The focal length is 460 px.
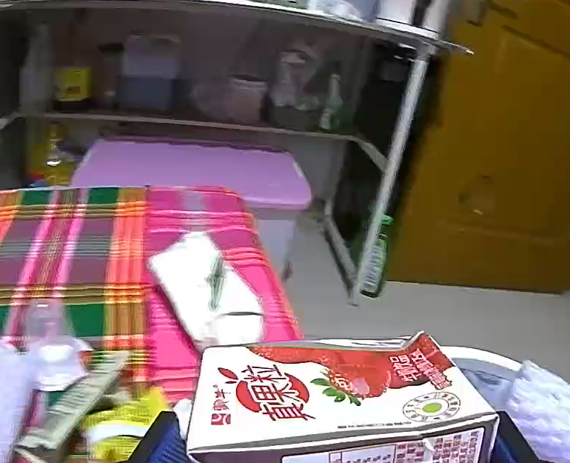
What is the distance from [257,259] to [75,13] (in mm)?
1048

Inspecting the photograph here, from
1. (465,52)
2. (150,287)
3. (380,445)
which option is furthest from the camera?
(465,52)

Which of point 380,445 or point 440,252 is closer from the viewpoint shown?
point 380,445

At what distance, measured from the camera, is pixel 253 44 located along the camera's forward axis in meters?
1.30

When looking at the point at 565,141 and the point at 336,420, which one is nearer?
the point at 336,420

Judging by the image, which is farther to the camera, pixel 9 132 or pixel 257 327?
pixel 9 132

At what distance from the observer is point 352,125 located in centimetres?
134.6

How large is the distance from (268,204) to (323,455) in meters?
0.90

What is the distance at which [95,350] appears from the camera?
271 mm

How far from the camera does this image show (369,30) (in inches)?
35.63

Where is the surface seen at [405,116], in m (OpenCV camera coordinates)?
(0.268, -0.268, 0.997)

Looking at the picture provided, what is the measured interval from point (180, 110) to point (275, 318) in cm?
100.8

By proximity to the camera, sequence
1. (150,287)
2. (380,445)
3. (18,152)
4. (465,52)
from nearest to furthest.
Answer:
(380,445)
(150,287)
(465,52)
(18,152)

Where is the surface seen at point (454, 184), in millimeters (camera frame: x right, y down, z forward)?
(479, -142, 1233)

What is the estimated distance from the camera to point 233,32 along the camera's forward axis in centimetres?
127.6

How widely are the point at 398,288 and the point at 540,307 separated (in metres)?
0.55

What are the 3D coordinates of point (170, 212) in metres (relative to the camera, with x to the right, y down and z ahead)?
(-0.115, -0.020, 0.447)

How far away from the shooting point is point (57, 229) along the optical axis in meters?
0.39

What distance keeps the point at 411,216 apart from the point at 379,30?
56.6 cm

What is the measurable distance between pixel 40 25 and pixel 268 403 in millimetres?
1295

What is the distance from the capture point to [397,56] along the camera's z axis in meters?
1.31

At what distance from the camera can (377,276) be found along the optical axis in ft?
4.09

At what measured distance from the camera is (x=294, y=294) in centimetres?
124.5
